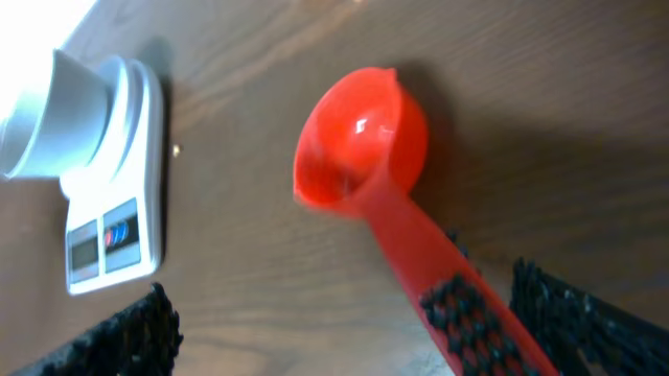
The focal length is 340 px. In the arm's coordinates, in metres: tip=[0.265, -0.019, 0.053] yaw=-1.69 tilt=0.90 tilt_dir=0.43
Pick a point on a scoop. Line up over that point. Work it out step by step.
Scoop: at (363, 139)
Spot straight below the gripper: (415, 304)
Error right in the picture ≈ -0.016 m
Error up in the picture ≈ 0.077 m
Picture right, in the arm's axes = (cos(yaw), sin(yaw)) = (cos(-1.69), sin(-1.69)) = (-0.119, -0.993)
Picture up, in the arm's axes = (-sin(yaw), cos(yaw)) = (0.993, -0.119)
Move = error right * picture right + error up * picture up = -0.016 * (-0.119, -0.993) + 0.077 * (0.993, -0.119) = (0.078, 0.007) m
Goal = tip + move = (0.265, -0.019) + (0.078, 0.007) = (0.343, -0.012) m
Length of the move = sqrt(0.078^2 + 0.007^2) = 0.078 m
Lined up to begin with (within 0.02 m)? 0.078 >= 0.02, so no
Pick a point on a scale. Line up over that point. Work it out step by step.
Scale: at (110, 188)
Spot straight below the gripper: (415, 304)
Error right in the picture ≈ -0.267 m
Error up in the picture ≈ 0.091 m
Picture right, in the arm's axes = (cos(yaw), sin(yaw)) = (cos(-1.69), sin(-1.69)) = (-0.119, -0.993)
Picture up, in the arm's axes = (-sin(yaw), cos(yaw)) = (0.993, -0.119)
Move = error right * picture right + error up * picture up = -0.267 * (-0.119, -0.993) + 0.091 * (0.993, -0.119) = (0.122, 0.254) m
Goal = tip + move = (0.265, -0.019) + (0.122, 0.254) = (0.387, 0.235) m
Length of the move = sqrt(0.122^2 + 0.254^2) = 0.282 m
Lined up to begin with (within 0.02 m)? 0.282 >= 0.02, so no
